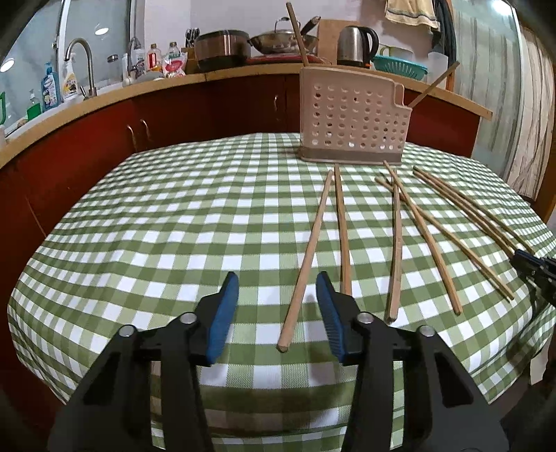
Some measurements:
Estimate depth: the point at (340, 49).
The camera sees the point at (340, 49) at a depth of 65.8 cm.
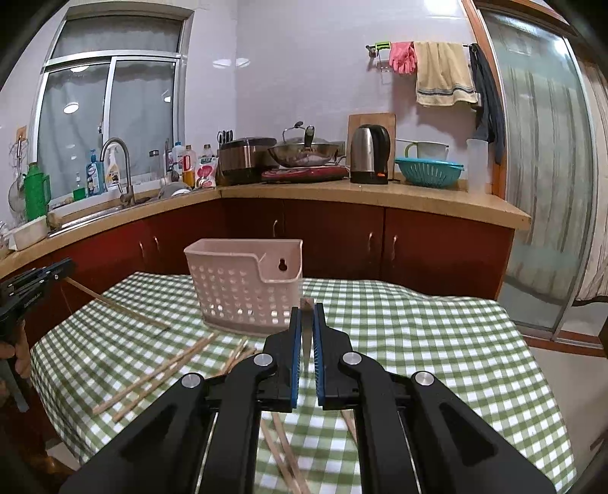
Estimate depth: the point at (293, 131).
The camera sees the point at (293, 131) at a depth of 85.2 cm.
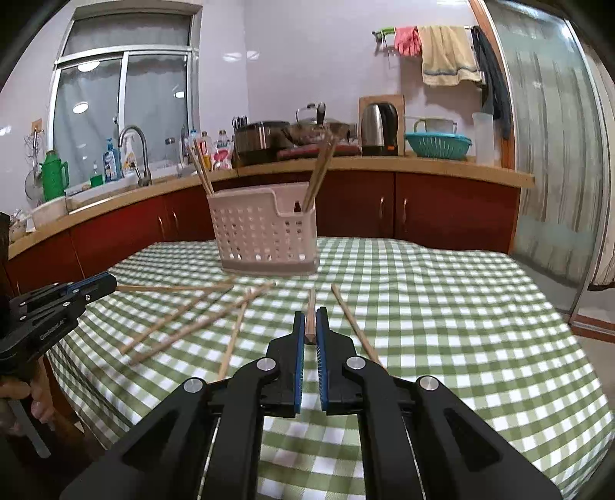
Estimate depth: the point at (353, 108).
The camera sees the point at (353, 108) at a depth of 111.0 cm.
